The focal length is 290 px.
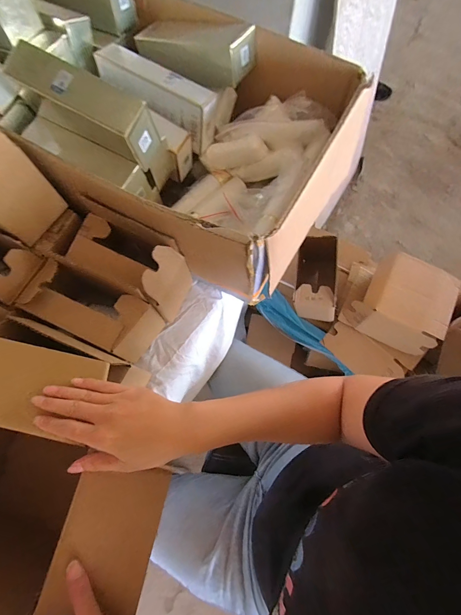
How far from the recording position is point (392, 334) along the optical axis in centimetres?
68.5

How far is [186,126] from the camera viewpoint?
0.509 m

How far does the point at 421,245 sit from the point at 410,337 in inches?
33.65

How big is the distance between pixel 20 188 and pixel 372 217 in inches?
54.23

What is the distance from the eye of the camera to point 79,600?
0.245 metres

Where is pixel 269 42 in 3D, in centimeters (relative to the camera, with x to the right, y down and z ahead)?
(6.1, -41.2, 49.8)

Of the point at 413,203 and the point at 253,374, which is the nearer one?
the point at 253,374

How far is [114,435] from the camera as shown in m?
0.272

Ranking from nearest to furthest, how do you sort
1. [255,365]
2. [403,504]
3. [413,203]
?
[403,504]
[255,365]
[413,203]

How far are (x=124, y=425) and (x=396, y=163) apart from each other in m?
1.681

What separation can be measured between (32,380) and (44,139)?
0.397m

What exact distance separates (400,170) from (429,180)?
139mm

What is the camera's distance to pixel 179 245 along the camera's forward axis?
44.3 cm

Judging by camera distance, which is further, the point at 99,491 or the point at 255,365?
the point at 255,365

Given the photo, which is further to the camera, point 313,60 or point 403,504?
point 313,60

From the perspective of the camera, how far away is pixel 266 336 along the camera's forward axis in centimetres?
104.9

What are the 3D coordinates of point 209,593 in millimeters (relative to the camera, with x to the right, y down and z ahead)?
(-36, 500, 451)

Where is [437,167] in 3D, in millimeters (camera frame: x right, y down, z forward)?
(972, -642, 1437)

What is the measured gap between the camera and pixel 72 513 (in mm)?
277

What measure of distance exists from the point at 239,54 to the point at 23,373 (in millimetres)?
561

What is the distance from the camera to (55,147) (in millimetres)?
509

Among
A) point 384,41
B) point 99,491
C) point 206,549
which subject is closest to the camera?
point 99,491

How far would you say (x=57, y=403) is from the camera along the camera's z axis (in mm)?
297
